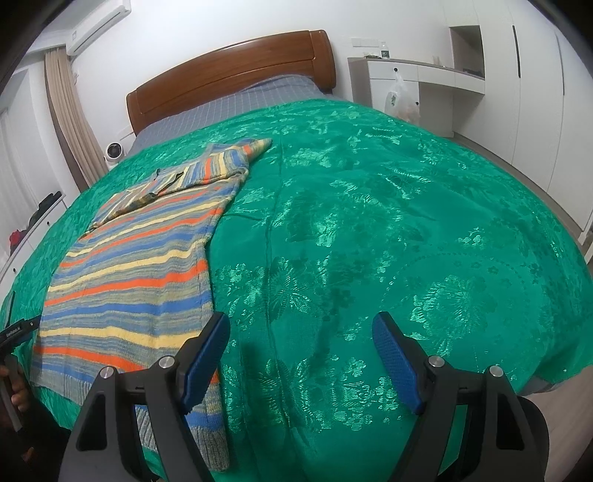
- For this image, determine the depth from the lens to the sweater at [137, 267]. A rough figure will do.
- The depth is 19 cm.
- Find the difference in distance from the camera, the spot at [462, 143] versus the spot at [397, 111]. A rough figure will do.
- Around 47 cm, I think.
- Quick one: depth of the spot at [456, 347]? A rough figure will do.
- Its depth is about 10 cm.
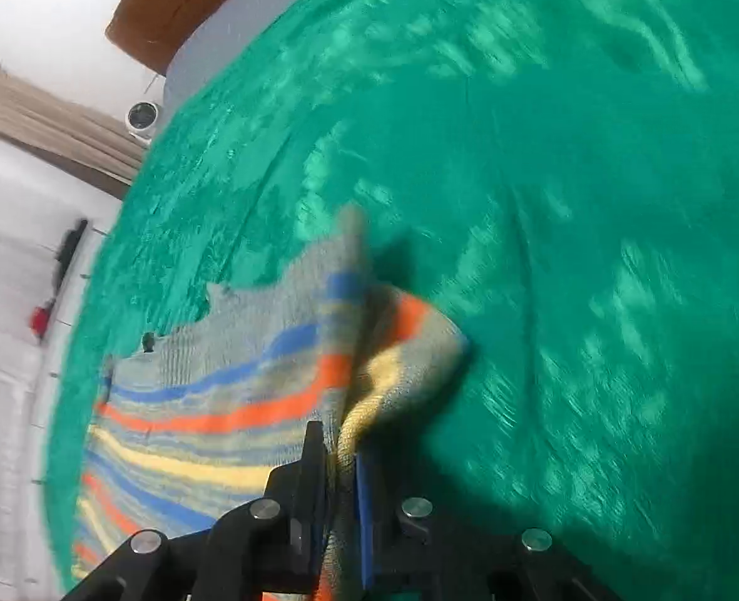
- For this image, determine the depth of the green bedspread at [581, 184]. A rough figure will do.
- The depth is 11 cm.
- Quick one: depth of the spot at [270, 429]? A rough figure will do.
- Its depth is about 15 cm.
